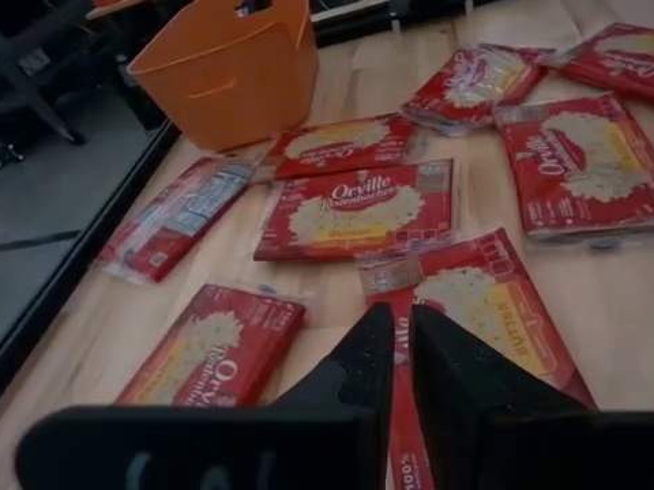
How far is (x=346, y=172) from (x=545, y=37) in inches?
12.15

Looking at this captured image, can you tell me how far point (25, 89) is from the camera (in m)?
3.207

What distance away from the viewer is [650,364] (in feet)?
0.707

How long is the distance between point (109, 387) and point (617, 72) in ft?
1.640

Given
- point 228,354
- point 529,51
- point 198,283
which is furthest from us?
point 529,51

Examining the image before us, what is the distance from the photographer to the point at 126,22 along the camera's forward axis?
2857 mm

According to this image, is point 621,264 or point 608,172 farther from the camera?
point 608,172

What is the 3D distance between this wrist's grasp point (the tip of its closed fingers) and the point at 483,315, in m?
0.170

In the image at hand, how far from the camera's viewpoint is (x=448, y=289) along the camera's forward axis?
28.1 cm

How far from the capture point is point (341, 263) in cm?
34.7

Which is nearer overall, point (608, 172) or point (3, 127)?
point (608, 172)

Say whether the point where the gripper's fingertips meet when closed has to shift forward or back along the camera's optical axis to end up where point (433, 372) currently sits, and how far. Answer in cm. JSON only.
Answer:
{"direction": "back", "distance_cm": 2.7}

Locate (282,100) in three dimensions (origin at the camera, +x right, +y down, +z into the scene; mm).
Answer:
(-49, -163, 502)

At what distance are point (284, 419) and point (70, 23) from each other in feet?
13.317

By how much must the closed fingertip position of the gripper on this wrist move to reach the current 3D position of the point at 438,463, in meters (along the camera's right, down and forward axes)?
(0.001, 0.021, -0.027)

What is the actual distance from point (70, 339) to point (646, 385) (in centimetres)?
42.7

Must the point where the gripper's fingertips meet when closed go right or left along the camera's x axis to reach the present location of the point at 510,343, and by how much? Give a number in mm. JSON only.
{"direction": "right", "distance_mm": 84}

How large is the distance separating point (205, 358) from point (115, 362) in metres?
0.095

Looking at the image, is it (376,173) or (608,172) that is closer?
(608,172)

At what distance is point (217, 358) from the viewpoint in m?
0.305

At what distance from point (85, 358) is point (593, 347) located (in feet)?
1.224

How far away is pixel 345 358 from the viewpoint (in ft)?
0.244

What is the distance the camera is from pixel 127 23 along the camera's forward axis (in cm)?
285.9

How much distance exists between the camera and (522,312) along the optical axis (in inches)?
9.84

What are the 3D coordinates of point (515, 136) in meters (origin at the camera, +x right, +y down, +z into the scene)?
(0.161, -0.092, 0.362)

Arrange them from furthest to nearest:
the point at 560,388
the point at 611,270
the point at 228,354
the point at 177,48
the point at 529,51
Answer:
the point at 177,48 > the point at 529,51 > the point at 228,354 > the point at 611,270 > the point at 560,388

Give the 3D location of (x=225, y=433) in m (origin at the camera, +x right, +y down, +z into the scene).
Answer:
(-0.008, 0.016, 0.037)
